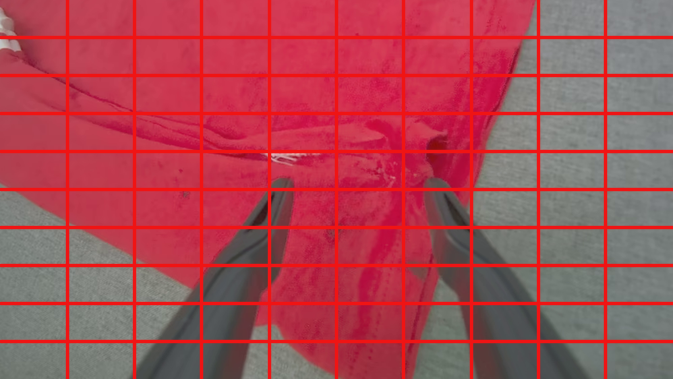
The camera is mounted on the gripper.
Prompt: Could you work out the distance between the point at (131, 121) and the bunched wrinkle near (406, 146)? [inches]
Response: Approximately 5.9 in.

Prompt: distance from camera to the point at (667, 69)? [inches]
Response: Approximately 5.1 in.

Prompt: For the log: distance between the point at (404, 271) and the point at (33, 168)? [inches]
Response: I'd say 8.6 in.

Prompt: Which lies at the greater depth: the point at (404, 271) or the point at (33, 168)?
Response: The point at (33, 168) is farther.

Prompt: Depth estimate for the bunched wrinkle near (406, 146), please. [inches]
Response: Around 5.4 in.

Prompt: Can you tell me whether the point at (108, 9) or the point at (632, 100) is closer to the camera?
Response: Should be the point at (632, 100).

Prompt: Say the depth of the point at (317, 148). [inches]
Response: Looks like 5.9 in.

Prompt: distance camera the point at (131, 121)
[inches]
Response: 7.2 in.

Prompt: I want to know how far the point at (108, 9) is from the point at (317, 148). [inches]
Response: Somewhere around 7.2 in.

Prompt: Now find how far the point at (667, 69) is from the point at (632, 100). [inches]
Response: ~0.9 in

